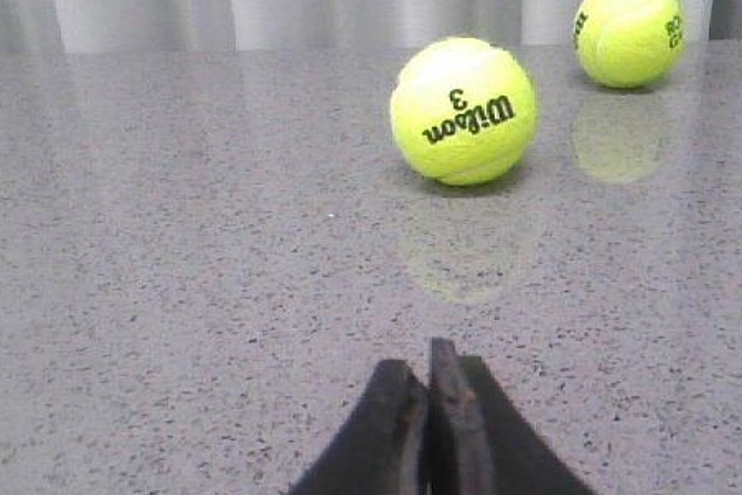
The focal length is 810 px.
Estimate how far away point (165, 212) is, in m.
0.38
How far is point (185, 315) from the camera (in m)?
0.29
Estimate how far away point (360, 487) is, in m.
0.08
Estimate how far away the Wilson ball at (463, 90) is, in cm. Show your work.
Real size ~ 6.8 cm
Edge pixels: (463, 38), (463, 185)
Apparent size = 185 - 38 = 147 px
Depth = focal length * real size / apparent size = 810 * 6.8 / 147 = 37.5 cm
